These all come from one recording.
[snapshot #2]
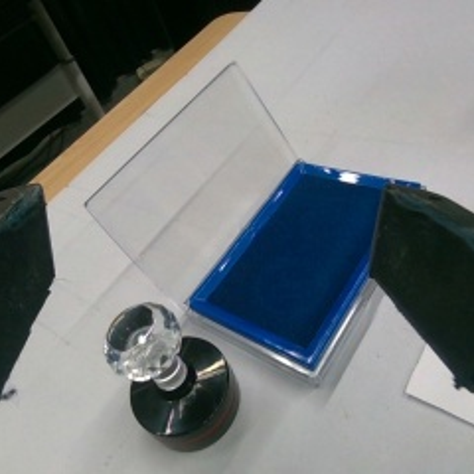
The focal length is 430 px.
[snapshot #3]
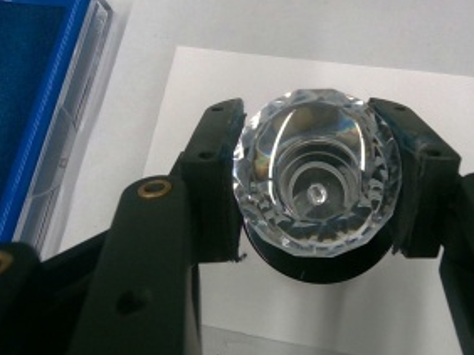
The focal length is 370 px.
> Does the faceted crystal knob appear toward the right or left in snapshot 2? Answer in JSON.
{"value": "left"}
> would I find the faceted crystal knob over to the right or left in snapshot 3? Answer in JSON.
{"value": "right"}
